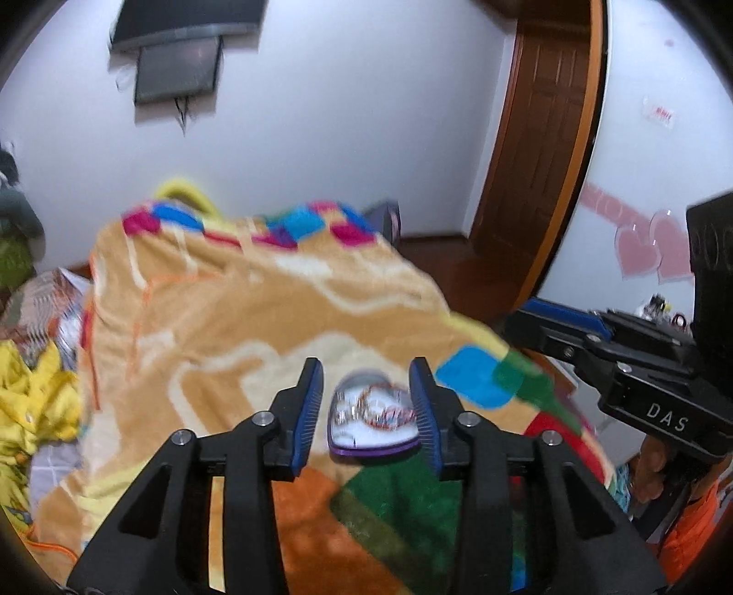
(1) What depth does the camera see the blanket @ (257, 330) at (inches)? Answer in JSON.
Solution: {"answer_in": 12.9}
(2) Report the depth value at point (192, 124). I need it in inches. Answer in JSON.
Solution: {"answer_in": 36.7}
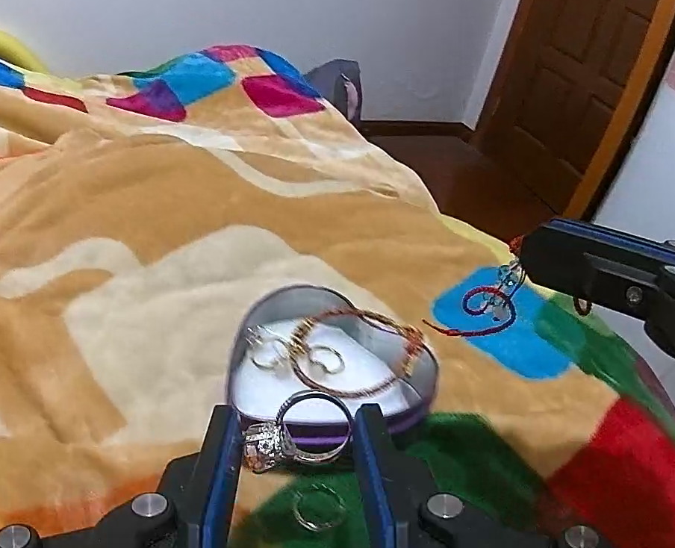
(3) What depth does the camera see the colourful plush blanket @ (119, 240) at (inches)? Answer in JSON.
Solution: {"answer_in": 10.6}
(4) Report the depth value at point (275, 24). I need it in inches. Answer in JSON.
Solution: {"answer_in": 55.2}
